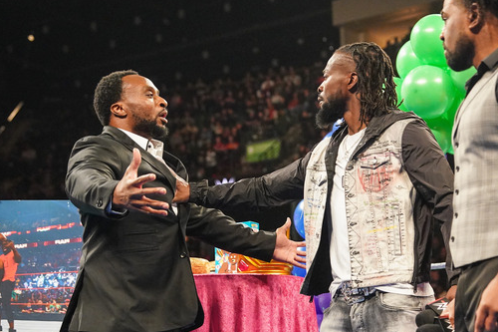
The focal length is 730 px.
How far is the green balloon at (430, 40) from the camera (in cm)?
369.9
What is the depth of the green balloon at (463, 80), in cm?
358.0
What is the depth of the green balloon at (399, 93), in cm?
403.9
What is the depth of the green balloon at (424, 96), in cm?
359.0
